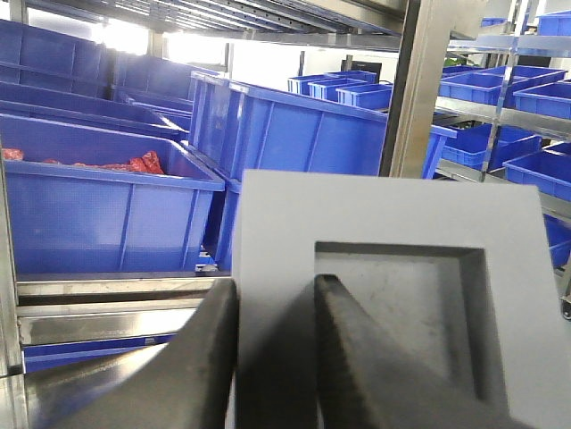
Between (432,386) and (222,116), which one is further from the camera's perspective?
(222,116)

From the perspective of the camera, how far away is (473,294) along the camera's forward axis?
0.453 ft

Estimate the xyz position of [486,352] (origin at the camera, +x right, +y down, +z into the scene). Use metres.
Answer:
(0.062, 0.046, 0.131)

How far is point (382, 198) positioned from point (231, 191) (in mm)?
645

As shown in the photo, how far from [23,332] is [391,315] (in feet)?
1.93

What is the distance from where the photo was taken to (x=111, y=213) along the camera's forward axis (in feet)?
2.22

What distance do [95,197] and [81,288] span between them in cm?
13.1

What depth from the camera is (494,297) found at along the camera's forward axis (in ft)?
0.43

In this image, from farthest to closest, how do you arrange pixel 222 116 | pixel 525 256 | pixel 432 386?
pixel 222 116 → pixel 525 256 → pixel 432 386

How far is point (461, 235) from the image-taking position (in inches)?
5.37

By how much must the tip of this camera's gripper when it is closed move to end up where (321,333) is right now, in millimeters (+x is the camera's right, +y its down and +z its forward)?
(11, 4, -12)

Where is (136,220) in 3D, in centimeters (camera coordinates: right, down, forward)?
(-22.1, 3.8, 70.1)

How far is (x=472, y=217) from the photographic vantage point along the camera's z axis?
0.14 meters

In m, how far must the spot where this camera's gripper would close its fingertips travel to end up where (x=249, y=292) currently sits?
0.008

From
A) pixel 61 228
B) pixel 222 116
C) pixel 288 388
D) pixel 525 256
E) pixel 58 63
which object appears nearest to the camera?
pixel 288 388

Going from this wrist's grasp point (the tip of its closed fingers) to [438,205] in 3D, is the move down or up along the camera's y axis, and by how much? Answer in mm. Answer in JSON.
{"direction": "up", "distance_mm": 27}

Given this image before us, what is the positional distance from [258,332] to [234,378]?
13 mm

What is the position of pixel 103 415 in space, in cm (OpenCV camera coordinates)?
(-2.3, 3.0, 6.0)

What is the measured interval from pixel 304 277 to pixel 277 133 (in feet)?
2.12

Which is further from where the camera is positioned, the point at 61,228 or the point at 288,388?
the point at 61,228

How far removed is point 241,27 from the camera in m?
1.45

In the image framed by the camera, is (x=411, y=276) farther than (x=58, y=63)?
No

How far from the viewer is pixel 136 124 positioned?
1.13 metres

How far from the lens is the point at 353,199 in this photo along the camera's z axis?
13.6 centimetres

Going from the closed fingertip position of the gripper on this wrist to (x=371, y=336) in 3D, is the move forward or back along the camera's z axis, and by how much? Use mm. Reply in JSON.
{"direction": "back", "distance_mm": 34}

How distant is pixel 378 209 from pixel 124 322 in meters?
0.58

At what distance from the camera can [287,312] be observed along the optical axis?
122 mm
